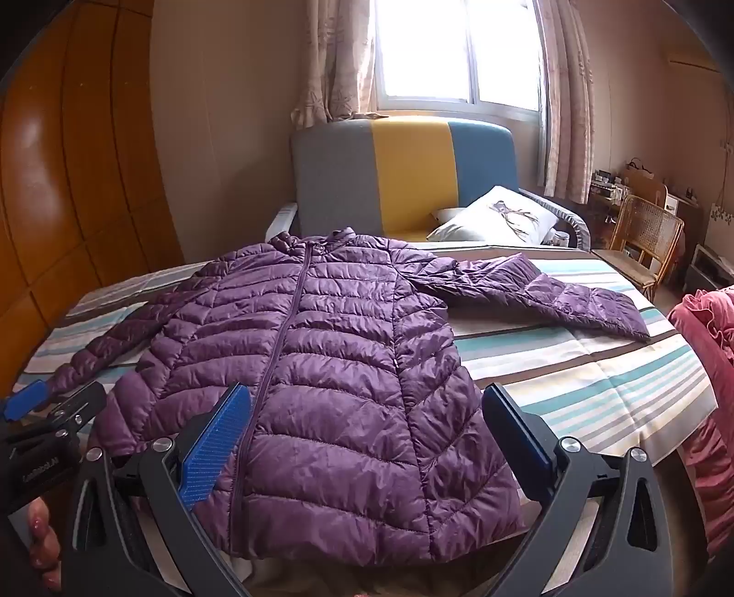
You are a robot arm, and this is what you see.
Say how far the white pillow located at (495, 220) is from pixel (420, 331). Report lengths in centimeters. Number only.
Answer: 71.6
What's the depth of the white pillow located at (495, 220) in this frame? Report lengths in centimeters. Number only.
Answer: 86.1
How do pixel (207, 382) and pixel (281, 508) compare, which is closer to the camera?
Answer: pixel (281, 508)
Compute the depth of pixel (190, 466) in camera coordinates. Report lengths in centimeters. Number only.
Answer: 6.1
